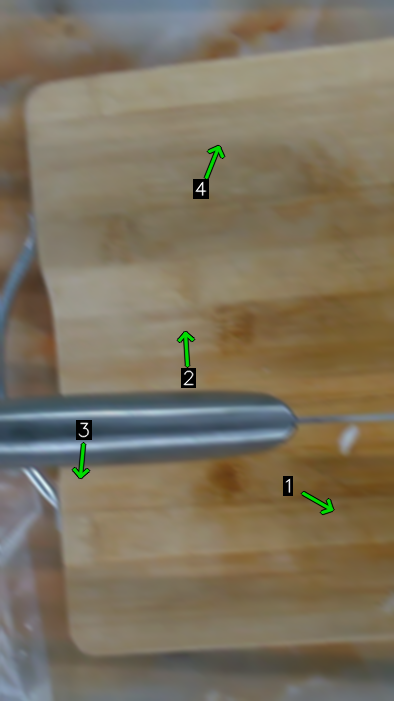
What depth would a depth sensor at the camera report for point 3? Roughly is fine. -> 328 millimetres
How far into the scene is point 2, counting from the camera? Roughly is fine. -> 325 millimetres
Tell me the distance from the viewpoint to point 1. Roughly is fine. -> 312 millimetres
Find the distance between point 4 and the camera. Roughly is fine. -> 329 millimetres
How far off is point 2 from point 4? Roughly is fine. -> 76 millimetres
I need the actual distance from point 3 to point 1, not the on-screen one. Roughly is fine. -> 104 millimetres
